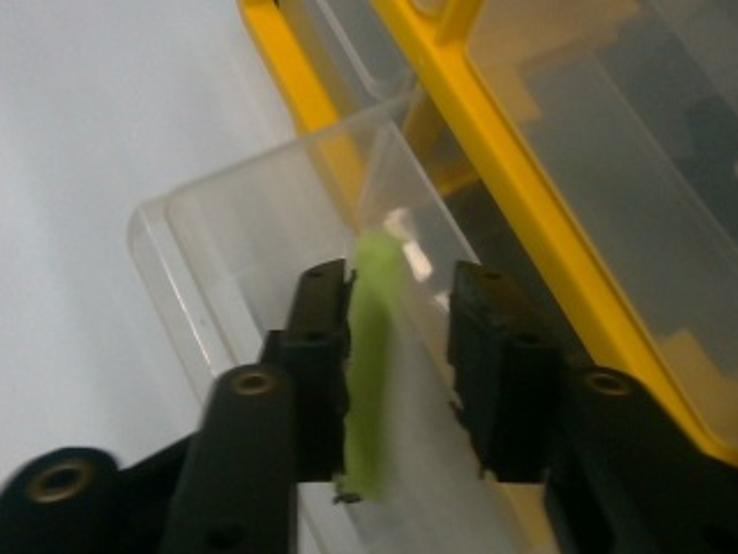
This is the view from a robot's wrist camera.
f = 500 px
From the viewpoint of this photo, the surface at (287, 109) is 0.258m away.
From the viewpoint of this photo, the surface at (259, 418) is 0.064m away.
From the viewpoint of this photo, the surface at (266, 107) is 0.256m away.
From the viewpoint of this photo, the surface at (619, 220) is 0.109m away.
From the viewpoint of this photo, the surface at (171, 144) is 0.241m away.
